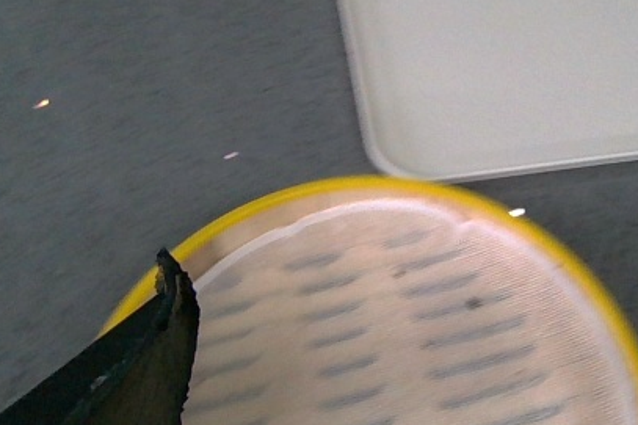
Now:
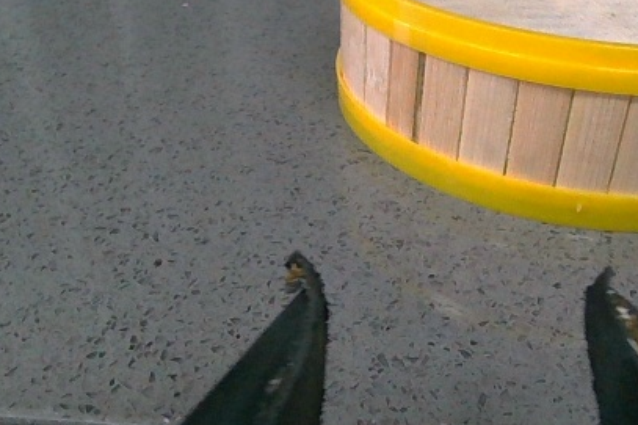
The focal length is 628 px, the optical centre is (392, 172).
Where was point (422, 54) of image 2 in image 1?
out of view
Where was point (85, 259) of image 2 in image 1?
out of view
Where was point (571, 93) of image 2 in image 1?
out of view
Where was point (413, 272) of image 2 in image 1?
out of view
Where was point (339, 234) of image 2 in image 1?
out of view
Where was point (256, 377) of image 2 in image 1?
on the gripper
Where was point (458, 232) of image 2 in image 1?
out of view
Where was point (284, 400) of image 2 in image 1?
on the gripper
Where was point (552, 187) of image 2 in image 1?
out of view
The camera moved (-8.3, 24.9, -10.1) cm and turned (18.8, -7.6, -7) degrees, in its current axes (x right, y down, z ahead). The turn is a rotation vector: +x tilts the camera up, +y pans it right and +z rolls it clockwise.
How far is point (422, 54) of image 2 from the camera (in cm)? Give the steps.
In image 1: out of view, so can't triangulate
Depth by eye ≈ 22.0 cm
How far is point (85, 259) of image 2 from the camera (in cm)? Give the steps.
In image 1: out of view, so can't triangulate
Depth by eye ≈ 20.0 cm
